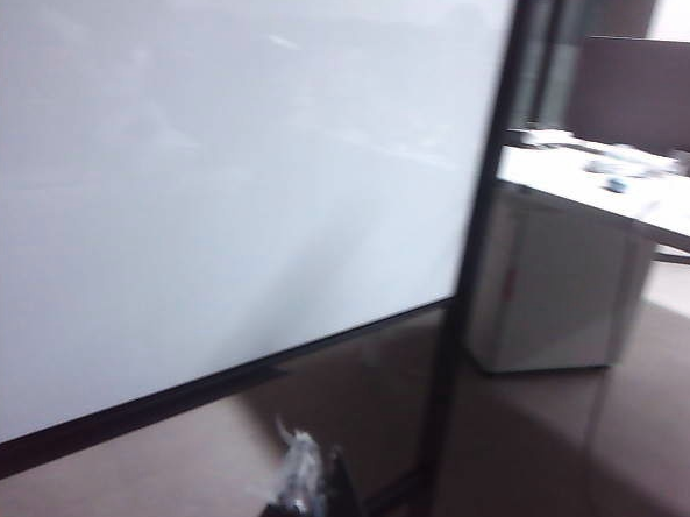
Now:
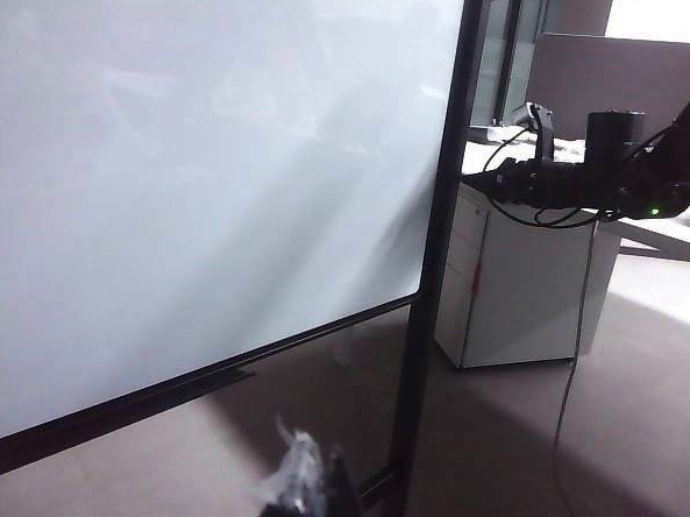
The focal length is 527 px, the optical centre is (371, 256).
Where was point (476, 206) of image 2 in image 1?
[510, 210]
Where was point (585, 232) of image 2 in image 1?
[623, 238]
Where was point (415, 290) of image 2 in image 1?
[450, 295]
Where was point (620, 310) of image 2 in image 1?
[657, 318]
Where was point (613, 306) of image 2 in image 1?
[650, 314]
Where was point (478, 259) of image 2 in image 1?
[511, 263]
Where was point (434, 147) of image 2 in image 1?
[473, 149]
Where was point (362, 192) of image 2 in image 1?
[400, 195]
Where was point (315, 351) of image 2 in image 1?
[344, 351]
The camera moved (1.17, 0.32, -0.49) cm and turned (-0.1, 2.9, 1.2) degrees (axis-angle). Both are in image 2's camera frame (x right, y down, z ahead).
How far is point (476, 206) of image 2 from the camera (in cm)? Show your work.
Same point in image 1: (510, 210)
Lens distortion: small
Corrected for the turn = (510, 210) rotated by (0.1, -2.9, -1.2) degrees = (481, 207)
Parallax in x = 481 - 476 = 5 px, too small to triangulate
Depth ~ 158.6 cm
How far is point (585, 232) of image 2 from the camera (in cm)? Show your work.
Same point in image 1: (623, 238)
Lens distortion: small
Corrected for the turn = (623, 238) rotated by (0.1, -2.9, -1.2) degrees = (591, 233)
Parallax in x = 591 - 585 = 6 px, too small to triangulate
Depth ~ 171.4 cm
